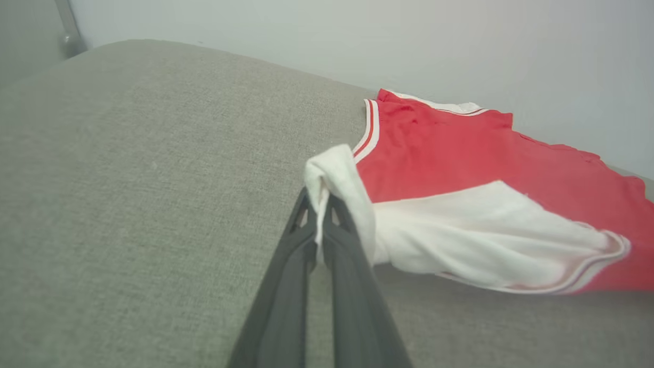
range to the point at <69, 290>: 129mm
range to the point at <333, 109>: 304mm
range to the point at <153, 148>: 201mm
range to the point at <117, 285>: 135mm
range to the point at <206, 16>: 505mm
